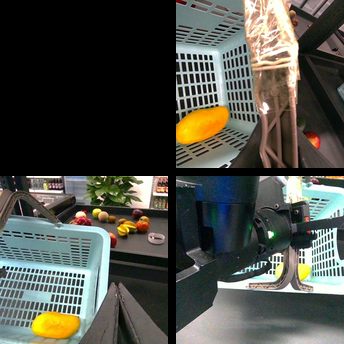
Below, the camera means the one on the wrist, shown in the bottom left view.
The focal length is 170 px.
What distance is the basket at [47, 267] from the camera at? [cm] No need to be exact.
Around 56 centimeters.
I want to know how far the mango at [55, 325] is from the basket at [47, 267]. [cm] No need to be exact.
19 centimeters or so.
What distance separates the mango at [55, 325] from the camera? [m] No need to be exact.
The depth is 0.43 meters.
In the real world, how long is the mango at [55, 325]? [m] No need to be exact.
Somewhere around 0.12 meters.
